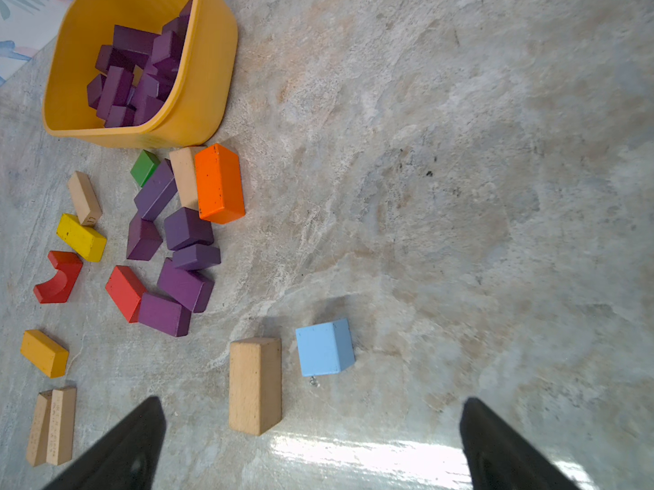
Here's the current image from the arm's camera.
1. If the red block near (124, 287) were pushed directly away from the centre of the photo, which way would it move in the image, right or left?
Left
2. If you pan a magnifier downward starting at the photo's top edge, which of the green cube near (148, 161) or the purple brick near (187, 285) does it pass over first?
The green cube
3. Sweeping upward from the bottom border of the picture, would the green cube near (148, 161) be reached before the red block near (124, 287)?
No
